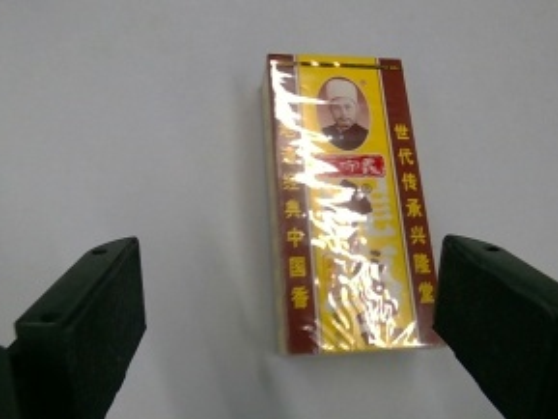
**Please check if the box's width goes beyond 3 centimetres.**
yes

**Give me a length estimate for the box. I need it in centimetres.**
12.3

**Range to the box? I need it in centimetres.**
15.9

